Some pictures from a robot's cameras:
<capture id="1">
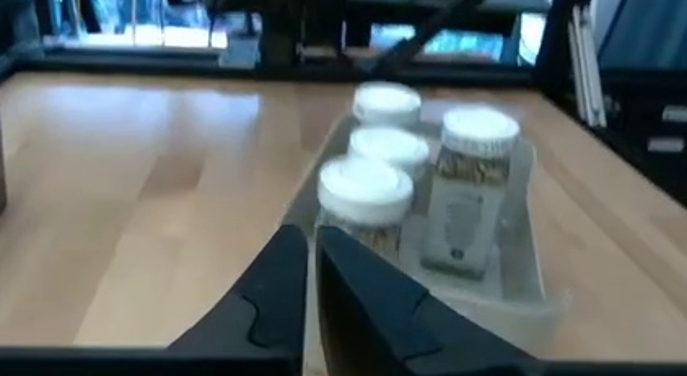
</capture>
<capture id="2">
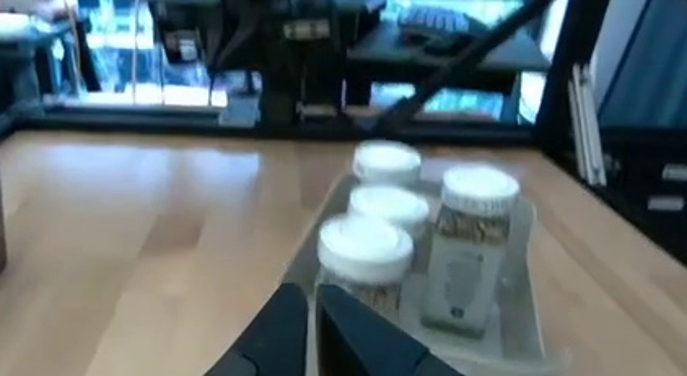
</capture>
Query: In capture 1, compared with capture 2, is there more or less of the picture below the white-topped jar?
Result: more
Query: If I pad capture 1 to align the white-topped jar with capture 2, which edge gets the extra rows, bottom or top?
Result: top
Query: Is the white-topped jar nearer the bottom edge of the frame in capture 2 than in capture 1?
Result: yes
